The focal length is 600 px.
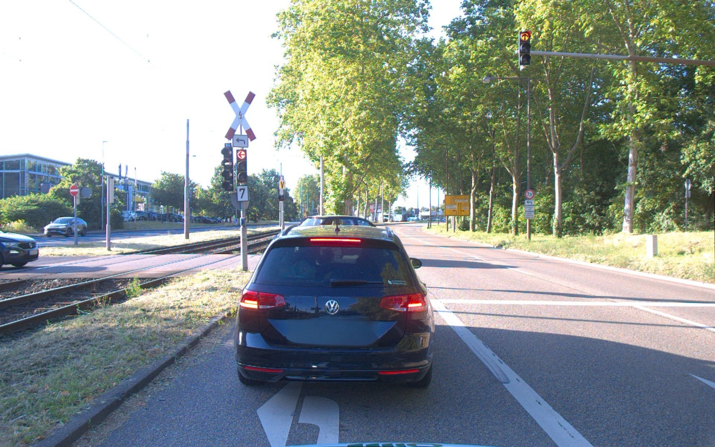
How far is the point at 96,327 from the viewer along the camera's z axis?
7.70 meters

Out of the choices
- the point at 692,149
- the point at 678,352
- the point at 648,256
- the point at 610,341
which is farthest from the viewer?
the point at 692,149

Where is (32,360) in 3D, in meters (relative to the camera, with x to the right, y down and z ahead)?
(-3.25, 1.32, 5.91)

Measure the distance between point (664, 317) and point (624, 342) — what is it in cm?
269

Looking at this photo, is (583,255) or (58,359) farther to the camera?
(583,255)

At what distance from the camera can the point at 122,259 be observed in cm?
2295

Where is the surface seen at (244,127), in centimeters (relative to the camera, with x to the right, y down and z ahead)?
(-304, -225, 1545)

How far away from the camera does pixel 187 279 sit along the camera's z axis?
14.1 metres

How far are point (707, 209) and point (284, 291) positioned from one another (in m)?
37.7

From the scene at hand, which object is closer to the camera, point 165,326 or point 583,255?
point 165,326

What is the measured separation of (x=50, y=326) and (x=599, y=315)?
870 centimetres

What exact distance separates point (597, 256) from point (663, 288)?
9219 millimetres

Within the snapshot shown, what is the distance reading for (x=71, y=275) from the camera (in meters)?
16.0

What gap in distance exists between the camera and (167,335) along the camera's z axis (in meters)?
7.12

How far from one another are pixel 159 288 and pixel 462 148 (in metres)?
67.5

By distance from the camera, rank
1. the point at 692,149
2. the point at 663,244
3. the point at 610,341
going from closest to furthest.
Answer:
the point at 610,341 < the point at 663,244 < the point at 692,149

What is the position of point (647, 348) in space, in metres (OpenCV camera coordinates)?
(3.52, 1.51, 7.45)

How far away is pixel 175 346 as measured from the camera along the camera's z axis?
6.76m

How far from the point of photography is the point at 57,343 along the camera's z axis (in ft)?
22.6

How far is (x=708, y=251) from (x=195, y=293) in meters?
17.0

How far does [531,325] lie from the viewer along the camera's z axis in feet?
29.8

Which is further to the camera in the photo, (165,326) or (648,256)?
(648,256)

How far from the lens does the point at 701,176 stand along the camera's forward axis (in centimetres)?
3005
